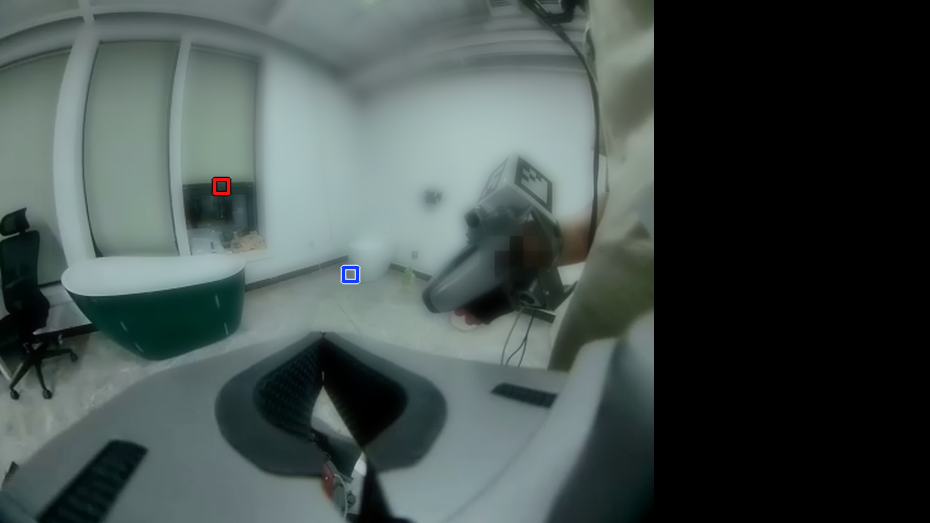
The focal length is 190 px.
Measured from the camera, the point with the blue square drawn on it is 2.4 meters away.
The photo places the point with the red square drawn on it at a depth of 1.6 meters.
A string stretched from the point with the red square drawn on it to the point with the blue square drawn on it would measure 1.8 meters.
